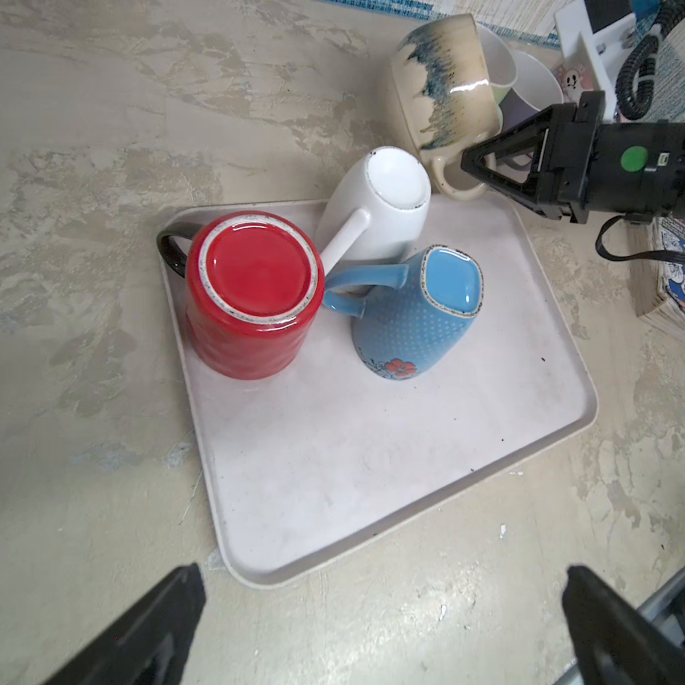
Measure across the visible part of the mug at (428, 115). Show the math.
Actual size ~ 10.1 cm
Opposite edges: (389, 127), (496, 97)
Apparent size = sqrt((496 - 389)**2 + (127 - 97)**2) = 111 px
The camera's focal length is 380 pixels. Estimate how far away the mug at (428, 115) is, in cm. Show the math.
Depth = focal length * actual size / apparent size = 380 * 10.1 / 111 = 34.6 cm
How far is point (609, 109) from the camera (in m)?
0.275
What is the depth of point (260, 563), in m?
0.253
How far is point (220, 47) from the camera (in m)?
0.358
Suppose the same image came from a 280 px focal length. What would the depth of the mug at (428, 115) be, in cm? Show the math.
Depth = focal length * actual size / apparent size = 280 * 10.1 / 111 = 25.5 cm
